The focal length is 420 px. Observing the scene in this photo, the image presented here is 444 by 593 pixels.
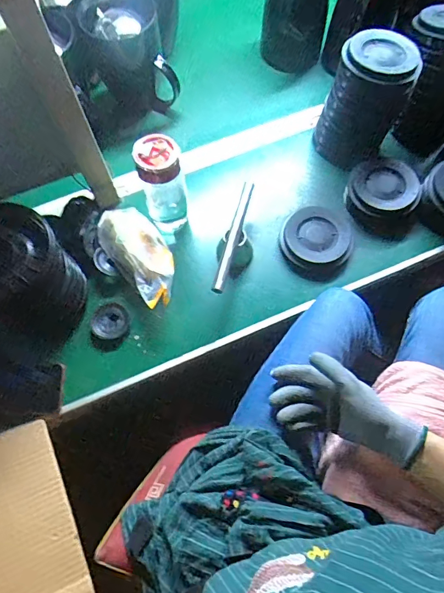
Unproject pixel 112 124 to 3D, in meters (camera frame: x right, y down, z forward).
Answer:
(-0.232, -0.367, 0.904)

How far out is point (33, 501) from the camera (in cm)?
58.8

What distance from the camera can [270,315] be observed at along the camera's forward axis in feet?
2.357

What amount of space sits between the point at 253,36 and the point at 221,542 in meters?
1.011

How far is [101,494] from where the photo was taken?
64.9 cm

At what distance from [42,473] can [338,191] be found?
70.4 cm

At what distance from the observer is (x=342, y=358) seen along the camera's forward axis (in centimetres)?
61.3

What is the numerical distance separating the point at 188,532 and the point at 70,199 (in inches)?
22.73

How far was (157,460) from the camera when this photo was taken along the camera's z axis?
0.689m

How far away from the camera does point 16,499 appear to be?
0.586 metres

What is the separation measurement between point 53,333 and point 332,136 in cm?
63.2

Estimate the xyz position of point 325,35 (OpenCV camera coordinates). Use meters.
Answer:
(0.252, -0.638, 1.040)

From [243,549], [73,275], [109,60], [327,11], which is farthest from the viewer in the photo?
[327,11]

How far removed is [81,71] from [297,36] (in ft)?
1.719

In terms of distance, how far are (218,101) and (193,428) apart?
81.2cm

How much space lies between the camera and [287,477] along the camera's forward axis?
0.495 meters

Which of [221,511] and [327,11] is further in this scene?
[327,11]

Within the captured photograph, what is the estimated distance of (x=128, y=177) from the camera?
30.91 inches

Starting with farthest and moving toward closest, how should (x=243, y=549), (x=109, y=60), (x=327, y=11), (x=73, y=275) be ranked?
(x=327, y=11) > (x=109, y=60) > (x=73, y=275) > (x=243, y=549)

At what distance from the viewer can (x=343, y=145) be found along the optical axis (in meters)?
0.858

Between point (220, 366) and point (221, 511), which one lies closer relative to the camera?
point (221, 511)

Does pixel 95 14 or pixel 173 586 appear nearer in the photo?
pixel 173 586

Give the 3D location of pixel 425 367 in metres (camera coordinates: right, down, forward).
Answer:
(0.276, 0.096, 0.576)
